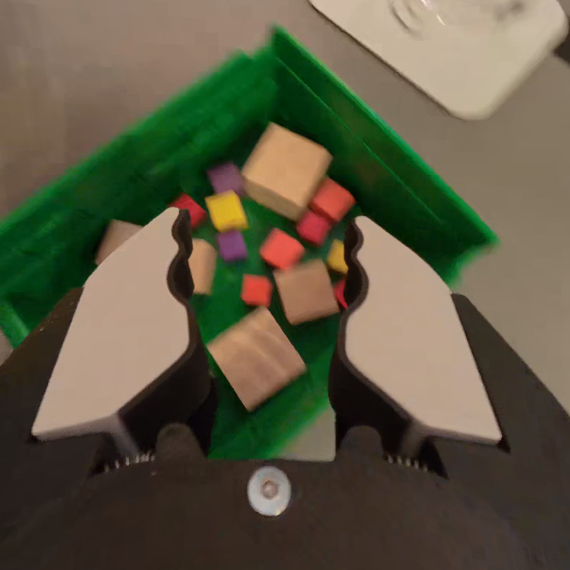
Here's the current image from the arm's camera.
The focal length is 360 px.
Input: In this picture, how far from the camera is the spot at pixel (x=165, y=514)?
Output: Around 50 mm
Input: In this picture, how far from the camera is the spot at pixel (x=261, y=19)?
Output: Around 339 mm
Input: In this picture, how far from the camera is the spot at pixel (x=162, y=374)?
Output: Around 70 mm
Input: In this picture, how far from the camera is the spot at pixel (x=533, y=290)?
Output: Around 324 mm
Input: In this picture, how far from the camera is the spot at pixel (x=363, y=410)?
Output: Around 74 mm
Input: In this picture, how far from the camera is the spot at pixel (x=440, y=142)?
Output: Around 333 mm
